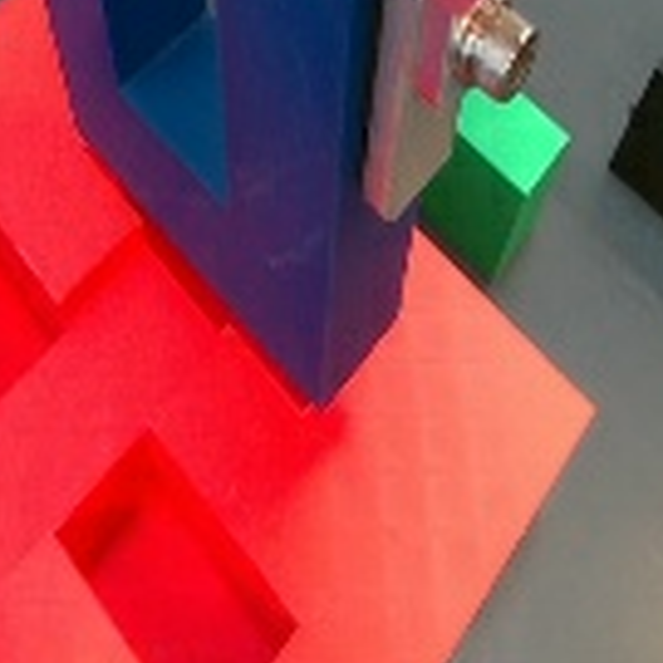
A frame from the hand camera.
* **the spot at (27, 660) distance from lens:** 0.20 meters
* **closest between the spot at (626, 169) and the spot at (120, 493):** the spot at (120, 493)
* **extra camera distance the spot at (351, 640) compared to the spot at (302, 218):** 0.06 meters
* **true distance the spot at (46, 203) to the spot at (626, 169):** 0.24 meters
